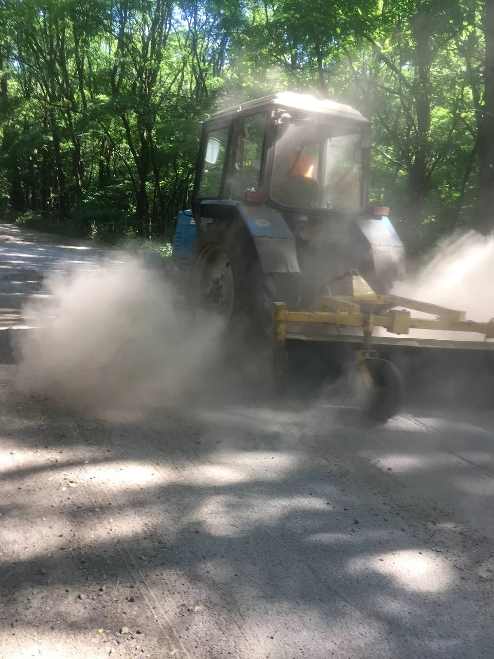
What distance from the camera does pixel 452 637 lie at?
7.95 ft

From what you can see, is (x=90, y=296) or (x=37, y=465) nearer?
(x=37, y=465)

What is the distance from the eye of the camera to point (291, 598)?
2609 millimetres

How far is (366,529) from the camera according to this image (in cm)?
319

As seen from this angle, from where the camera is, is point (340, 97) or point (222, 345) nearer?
point (222, 345)

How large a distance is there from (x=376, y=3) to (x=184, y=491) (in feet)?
44.0

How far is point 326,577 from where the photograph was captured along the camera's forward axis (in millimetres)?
2764

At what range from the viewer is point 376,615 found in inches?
99.3

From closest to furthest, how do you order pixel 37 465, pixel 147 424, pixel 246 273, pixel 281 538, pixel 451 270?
pixel 281 538
pixel 37 465
pixel 147 424
pixel 246 273
pixel 451 270

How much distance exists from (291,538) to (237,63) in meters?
17.0

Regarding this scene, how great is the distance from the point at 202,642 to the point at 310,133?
513 cm

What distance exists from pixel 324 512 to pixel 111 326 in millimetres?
4336

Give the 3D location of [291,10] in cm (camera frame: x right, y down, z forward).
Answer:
(106, -762, 1457)

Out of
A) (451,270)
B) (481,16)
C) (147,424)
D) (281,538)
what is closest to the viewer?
(281,538)

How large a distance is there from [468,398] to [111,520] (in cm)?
358

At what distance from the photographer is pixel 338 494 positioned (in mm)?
3580

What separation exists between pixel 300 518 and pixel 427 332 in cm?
319

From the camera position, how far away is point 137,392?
5.29 metres

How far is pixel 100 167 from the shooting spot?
3095cm

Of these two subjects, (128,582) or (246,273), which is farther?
(246,273)

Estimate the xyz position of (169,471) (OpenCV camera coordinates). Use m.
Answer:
(-0.48, 0.88, 3.77)

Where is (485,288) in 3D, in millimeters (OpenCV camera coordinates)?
(2595, -445, 6637)

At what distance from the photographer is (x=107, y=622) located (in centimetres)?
241
